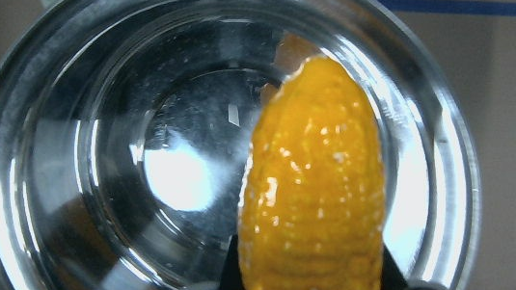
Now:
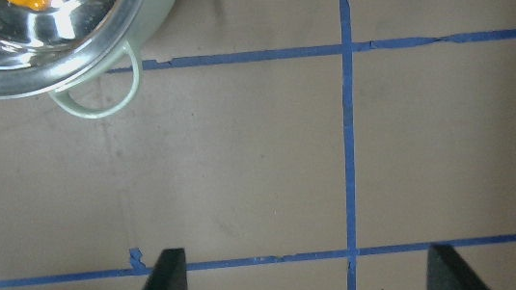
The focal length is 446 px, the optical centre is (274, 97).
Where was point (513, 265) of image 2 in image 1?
out of view
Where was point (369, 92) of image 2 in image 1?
out of view
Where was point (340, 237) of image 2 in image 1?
out of view
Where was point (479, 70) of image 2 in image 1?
out of view
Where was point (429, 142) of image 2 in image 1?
out of view
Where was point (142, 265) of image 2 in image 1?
out of view
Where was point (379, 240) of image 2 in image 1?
out of view
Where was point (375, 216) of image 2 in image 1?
out of view
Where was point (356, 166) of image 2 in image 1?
out of view
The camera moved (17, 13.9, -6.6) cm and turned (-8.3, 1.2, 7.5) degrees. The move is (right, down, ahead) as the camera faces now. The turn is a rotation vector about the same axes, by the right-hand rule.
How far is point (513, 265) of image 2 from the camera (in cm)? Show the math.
Match in image 1: out of view, so can't triangulate
Estimated depth ≈ 51.8 cm
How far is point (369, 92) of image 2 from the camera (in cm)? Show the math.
Match in image 1: out of view, so can't triangulate
Estimated depth ≈ 45.5 cm
